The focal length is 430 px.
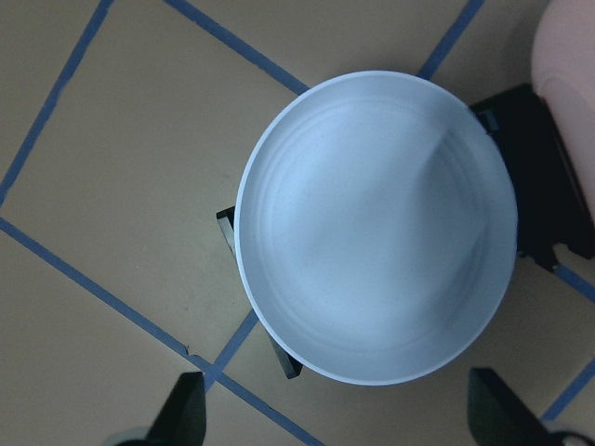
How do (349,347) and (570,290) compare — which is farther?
(570,290)

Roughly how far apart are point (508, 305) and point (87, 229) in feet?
1.140

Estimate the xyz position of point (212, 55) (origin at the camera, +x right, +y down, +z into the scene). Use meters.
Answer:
(-0.067, -0.130, 0.331)

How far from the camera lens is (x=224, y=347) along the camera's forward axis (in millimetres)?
366

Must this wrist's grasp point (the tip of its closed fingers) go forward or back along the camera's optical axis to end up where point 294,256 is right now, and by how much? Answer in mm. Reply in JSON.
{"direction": "forward", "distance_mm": 147}

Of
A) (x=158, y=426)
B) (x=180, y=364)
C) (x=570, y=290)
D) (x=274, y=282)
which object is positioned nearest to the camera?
(x=158, y=426)

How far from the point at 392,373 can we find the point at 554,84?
8.27 inches

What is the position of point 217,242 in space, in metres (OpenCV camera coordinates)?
(-0.068, 0.014, 0.353)

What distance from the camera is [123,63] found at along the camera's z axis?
1.110 feet

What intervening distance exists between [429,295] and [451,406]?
0.368 ft

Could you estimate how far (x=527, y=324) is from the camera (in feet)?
1.115

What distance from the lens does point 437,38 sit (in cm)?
31.4

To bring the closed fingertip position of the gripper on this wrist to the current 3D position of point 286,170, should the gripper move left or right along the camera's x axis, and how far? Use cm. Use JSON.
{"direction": "left", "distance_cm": 2.1}

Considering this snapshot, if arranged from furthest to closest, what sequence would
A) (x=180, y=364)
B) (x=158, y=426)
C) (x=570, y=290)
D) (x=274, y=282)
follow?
(x=180, y=364)
(x=570, y=290)
(x=274, y=282)
(x=158, y=426)

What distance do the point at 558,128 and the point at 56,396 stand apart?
17.98 inches

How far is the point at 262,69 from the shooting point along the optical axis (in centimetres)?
33.0

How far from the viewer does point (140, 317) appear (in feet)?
1.211

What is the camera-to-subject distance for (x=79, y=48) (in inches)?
13.37

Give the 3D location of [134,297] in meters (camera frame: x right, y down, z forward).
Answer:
(-0.141, 0.062, 0.367)

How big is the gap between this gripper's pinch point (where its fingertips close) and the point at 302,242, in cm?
15.6

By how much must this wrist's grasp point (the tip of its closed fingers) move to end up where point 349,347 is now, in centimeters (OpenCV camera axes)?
(2.2, 2.9, 14.2)

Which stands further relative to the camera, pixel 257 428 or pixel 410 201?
pixel 257 428

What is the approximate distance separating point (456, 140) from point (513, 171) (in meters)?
0.044

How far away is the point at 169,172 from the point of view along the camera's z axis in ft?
1.142

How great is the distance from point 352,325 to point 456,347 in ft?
0.236

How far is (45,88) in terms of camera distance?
347 mm

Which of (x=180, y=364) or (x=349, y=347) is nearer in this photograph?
(x=349, y=347)
